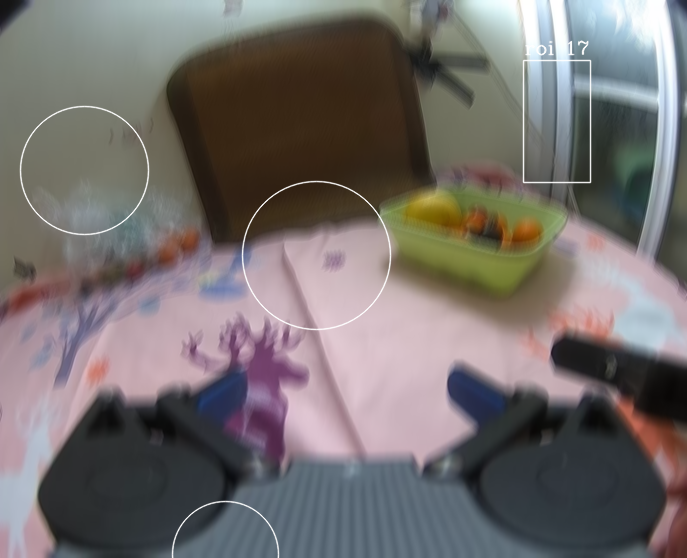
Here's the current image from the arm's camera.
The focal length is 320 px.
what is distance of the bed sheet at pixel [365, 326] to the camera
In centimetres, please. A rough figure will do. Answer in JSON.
{"result_cm": 25}

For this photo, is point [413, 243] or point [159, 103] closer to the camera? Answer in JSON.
{"result": "point [413, 243]"}

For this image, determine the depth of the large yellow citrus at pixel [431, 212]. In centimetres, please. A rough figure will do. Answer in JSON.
{"result_cm": 30}

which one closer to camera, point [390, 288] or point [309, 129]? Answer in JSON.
{"result": "point [390, 288]"}

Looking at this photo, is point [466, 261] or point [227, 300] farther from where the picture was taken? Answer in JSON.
{"result": "point [227, 300]"}

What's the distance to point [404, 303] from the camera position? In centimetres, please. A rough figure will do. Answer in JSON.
{"result_cm": 27}

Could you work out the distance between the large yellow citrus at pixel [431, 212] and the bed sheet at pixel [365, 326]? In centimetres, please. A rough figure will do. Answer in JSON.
{"result_cm": 14}

